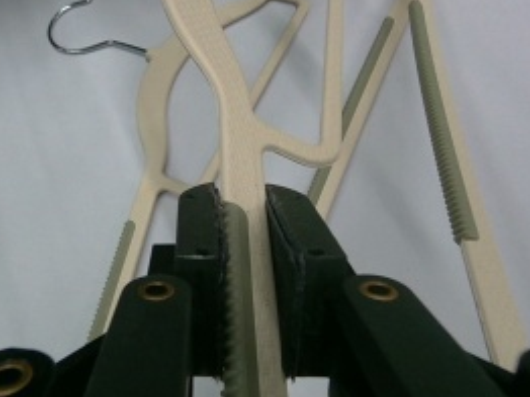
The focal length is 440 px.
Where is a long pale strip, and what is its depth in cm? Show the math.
Pixel: (468, 217)
Edges: (437, 166), (469, 158)
Size in the image = sqrt((469 - 437)**2 + (166 - 158)**2) = 33 px
Real size ~ 1.5 cm
Distance from the camera = focal length * real size / size in the image = 440 * 1.5 / 33 = 20.0 cm
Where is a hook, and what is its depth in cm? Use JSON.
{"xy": [81, 3], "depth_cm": 29.5}
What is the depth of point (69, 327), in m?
0.196
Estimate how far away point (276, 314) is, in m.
0.083
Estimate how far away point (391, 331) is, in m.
0.061
